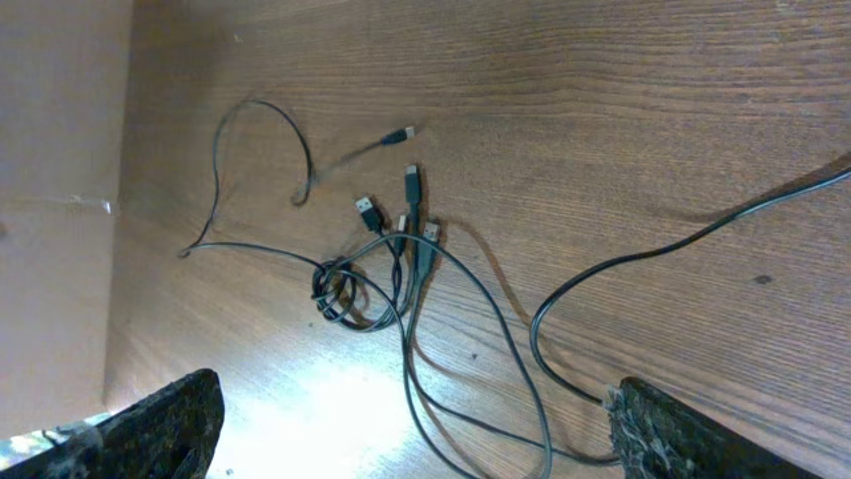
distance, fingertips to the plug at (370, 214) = 0.28 metres
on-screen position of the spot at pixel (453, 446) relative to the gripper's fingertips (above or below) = below
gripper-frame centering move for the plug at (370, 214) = left 0.05 metres, then down 0.06 metres
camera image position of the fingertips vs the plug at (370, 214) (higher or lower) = lower
